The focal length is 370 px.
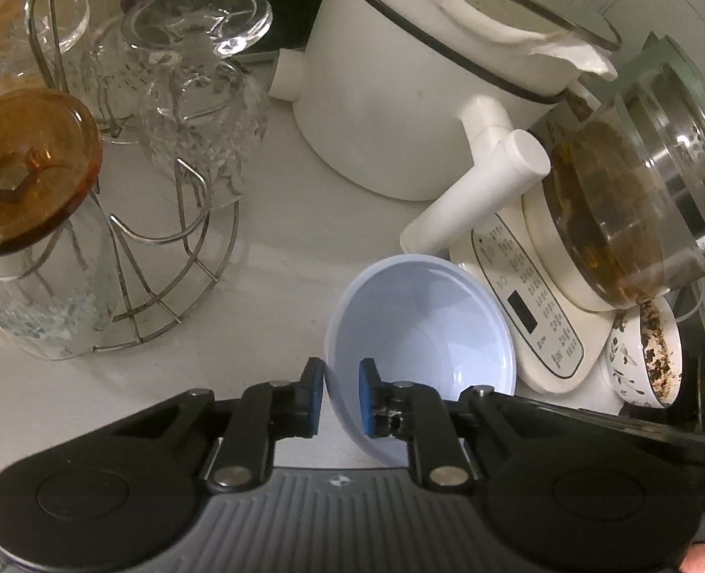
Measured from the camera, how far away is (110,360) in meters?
0.168

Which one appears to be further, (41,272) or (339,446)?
(339,446)

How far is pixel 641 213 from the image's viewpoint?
17.9cm

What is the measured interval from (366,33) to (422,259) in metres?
0.125

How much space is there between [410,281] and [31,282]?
0.180 metres

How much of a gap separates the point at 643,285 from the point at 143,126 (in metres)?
0.330

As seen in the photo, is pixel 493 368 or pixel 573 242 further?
pixel 573 242

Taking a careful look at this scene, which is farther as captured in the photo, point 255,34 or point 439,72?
point 439,72

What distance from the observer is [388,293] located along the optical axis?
0.644 feet

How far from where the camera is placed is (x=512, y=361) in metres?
0.196

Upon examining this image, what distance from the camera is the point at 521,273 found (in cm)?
24.6

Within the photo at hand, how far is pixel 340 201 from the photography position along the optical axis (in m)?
0.253

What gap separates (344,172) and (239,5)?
0.152 meters

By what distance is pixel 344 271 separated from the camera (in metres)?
0.237

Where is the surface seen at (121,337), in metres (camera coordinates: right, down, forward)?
(-0.127, 0.028, 0.173)

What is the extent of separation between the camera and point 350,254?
9.56 inches

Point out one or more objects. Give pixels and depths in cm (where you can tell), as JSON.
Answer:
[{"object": "pale blue bowl", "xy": [421, 327], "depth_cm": 21.0}, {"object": "pale worktop", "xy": [269, 288], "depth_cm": 21.6}, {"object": "wire glass rack", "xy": [166, 268]}]

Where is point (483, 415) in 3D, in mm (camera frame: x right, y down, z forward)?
(34, 33, 87)
